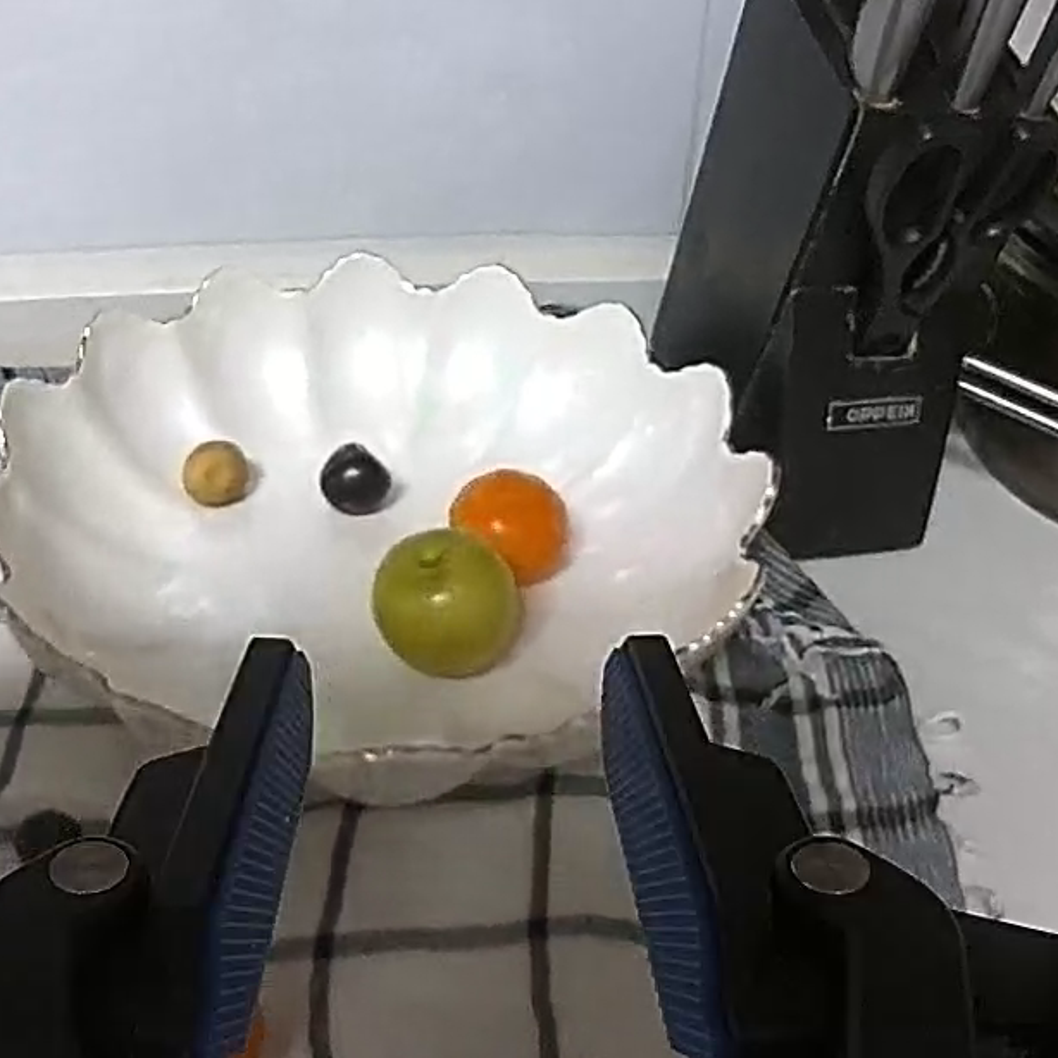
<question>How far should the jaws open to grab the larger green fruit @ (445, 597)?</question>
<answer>4.9 centimeters.</answer>
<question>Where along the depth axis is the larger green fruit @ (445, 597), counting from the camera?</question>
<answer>33.6 centimeters.</answer>
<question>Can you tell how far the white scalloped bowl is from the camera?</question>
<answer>37.9 centimeters.</answer>
